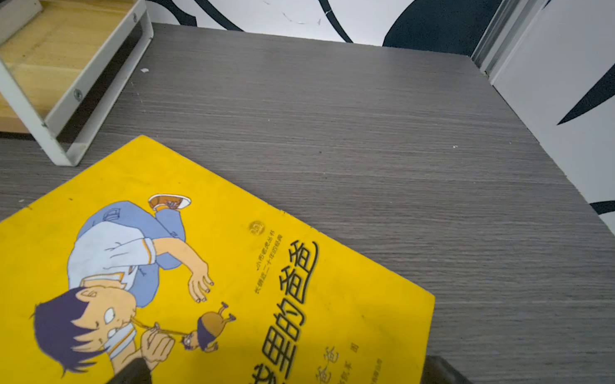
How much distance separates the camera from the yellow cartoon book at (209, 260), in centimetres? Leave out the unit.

14.5

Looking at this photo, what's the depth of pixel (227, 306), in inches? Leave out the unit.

5.2

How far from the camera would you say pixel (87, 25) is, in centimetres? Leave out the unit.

23.8

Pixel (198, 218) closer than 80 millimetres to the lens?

no

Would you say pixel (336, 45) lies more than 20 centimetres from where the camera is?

yes

